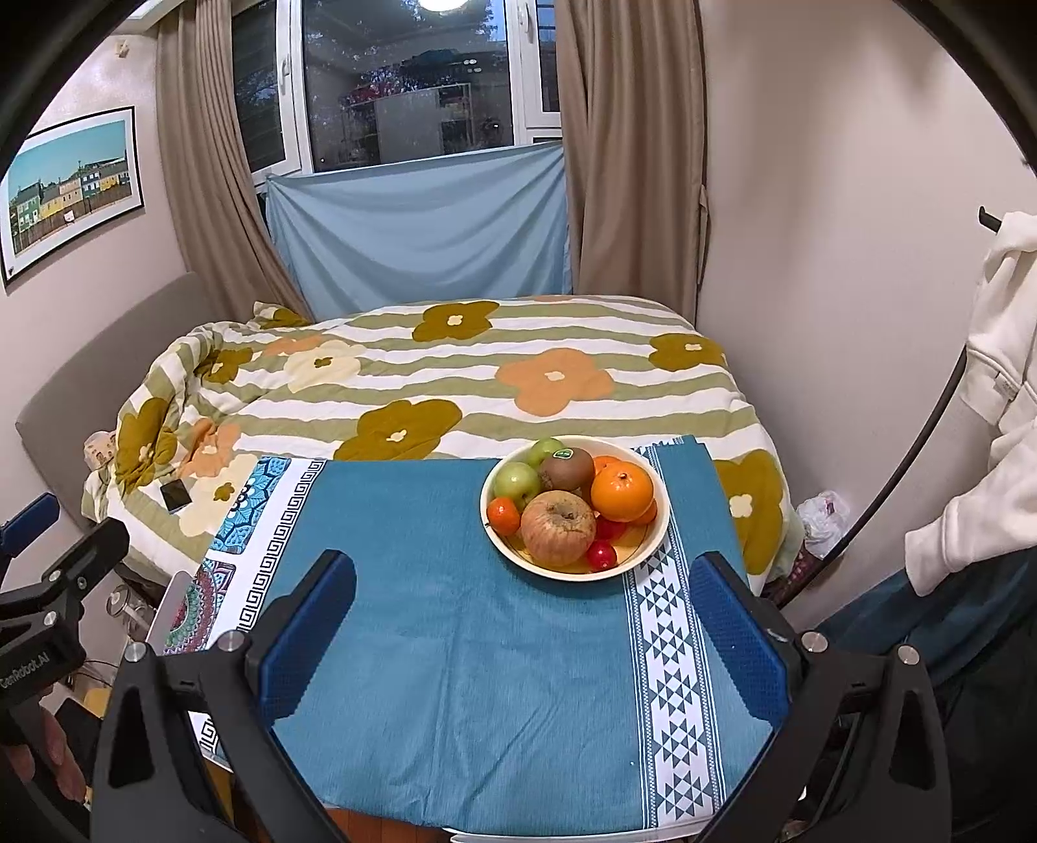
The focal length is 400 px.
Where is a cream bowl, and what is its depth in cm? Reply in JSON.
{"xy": [651, 544], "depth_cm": 36.1}
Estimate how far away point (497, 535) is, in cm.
38.4
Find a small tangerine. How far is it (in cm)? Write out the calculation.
Position in the image: (503, 513)
Endpoints: (492, 500), (515, 532)
Size in pixels = √((515 - 492)² + (532 - 500)²) = 39 px
Actual size ≈ 3.8 cm
Depth = focal length · actual size / size in pixels = 400 · 3.8 / 39 = 39.0 cm
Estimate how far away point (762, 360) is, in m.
1.009
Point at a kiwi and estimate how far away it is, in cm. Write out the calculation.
Position in the image: (568, 467)
Endpoints: (539, 468), (594, 471)
Size in pixels = √((594 - 539)² + (471 - 468)²) = 55 px
Actual size ≈ 5.6 cm
Depth = focal length · actual size / size in pixels = 400 · 5.6 / 55 = 40.7 cm
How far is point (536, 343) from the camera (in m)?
1.112
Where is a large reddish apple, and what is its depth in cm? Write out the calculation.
Position in the image: (559, 526)
Endpoints: (552, 570), (562, 490)
Size in pixels = √((562 - 552)² + (570 - 490)²) = 81 px
Actual size ≈ 7.6 cm
Depth = focal length · actual size / size in pixels = 400 · 7.6 / 81 = 37.5 cm
